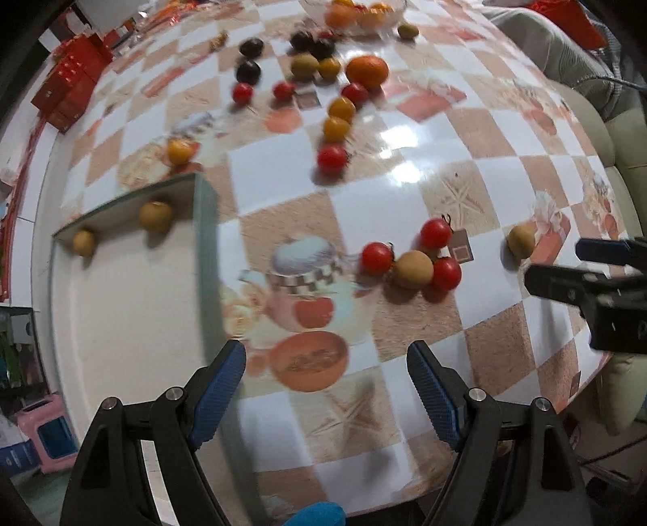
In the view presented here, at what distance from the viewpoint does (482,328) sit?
15.9cm

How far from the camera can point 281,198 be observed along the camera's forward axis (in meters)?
0.171

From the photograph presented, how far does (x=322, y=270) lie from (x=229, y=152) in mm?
126

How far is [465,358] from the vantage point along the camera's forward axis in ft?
0.513

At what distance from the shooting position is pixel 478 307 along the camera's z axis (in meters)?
0.161

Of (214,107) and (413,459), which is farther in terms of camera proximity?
(214,107)

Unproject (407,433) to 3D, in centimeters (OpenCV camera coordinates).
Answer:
(5.9, 11.4, 14.8)

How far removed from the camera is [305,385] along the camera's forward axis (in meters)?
0.157

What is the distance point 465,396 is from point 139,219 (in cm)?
22.1

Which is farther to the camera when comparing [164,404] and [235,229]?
[235,229]

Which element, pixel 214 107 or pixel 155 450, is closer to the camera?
pixel 155 450

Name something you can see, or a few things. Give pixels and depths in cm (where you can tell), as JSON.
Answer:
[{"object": "white tray", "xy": [121, 316], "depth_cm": 15.8}, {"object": "tan fruit", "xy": [412, 268], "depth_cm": 14.5}, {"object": "pink stool", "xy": [48, 429]}, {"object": "red box", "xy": [67, 85]}]

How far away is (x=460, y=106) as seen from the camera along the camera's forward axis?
18.1 centimetres

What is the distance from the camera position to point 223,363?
0.089m

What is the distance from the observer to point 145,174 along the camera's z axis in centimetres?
17.8

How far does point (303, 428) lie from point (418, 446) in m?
0.087

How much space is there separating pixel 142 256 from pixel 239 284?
3.74 inches

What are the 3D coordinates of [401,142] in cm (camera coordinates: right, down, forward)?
(6.2, -10.9, 17.5)
